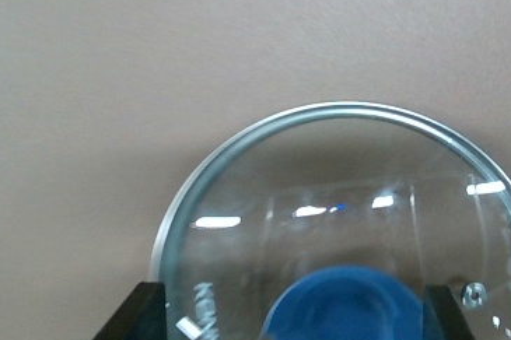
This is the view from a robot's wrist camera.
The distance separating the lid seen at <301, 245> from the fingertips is 7 cm.
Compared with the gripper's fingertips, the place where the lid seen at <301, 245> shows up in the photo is higher.
